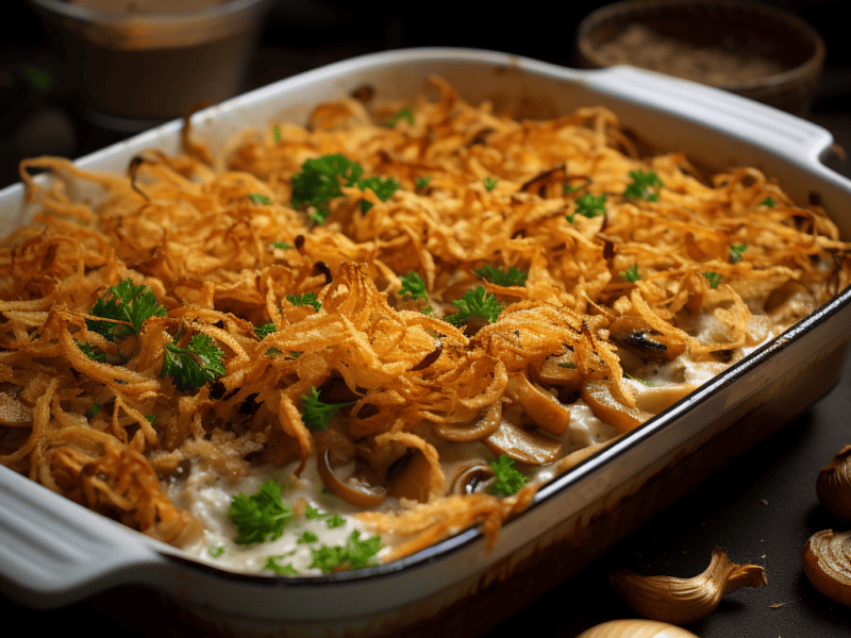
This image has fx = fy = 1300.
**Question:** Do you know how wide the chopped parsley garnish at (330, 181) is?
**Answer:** 2.7 centimetres

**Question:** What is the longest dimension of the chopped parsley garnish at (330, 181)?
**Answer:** 4.3 centimetres

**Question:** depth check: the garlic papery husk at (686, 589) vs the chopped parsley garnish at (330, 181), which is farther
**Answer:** the chopped parsley garnish

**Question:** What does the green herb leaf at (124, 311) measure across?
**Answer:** 2.5 centimetres

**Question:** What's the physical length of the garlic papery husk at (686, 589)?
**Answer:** 4.6 centimetres

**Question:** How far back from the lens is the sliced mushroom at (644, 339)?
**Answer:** 45.0 centimetres

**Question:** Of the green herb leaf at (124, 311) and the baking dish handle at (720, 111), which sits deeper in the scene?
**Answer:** the baking dish handle

